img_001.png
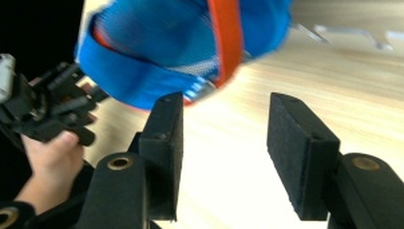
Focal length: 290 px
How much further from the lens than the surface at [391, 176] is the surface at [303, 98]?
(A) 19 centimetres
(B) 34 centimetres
A

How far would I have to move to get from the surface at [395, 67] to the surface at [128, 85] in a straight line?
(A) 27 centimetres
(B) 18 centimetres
B

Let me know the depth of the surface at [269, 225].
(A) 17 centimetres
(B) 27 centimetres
B

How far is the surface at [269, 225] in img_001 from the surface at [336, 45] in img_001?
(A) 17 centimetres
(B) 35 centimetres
A

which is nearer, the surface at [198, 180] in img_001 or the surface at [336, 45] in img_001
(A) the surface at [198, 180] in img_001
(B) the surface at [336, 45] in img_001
B

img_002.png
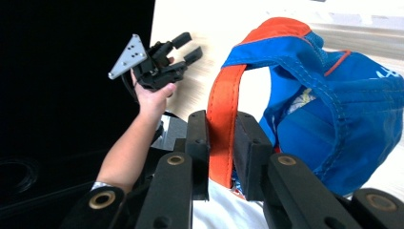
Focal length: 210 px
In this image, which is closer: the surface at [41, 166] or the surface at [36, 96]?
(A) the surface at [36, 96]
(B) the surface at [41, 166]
A

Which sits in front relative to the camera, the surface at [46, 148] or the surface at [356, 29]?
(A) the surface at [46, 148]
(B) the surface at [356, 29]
B

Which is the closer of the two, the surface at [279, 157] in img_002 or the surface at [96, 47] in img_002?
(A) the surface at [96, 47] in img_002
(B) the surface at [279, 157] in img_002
B

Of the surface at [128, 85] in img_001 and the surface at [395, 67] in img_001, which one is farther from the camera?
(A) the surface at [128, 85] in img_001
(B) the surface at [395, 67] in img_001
B

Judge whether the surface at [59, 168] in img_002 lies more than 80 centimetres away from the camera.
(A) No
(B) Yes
B

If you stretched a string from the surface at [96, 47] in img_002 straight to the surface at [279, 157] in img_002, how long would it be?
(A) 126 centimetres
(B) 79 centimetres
A

